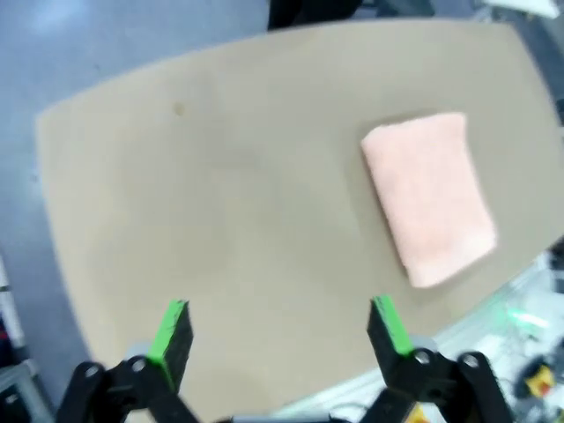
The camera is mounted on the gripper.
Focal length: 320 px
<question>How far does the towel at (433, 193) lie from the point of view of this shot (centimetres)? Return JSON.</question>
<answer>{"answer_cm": 46.2}</answer>
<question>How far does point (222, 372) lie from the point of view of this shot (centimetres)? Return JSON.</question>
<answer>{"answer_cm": 44.8}</answer>
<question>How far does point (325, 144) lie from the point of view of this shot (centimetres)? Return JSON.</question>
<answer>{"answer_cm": 50.6}</answer>
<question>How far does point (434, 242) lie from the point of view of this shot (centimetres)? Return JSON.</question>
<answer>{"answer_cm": 45.3}</answer>
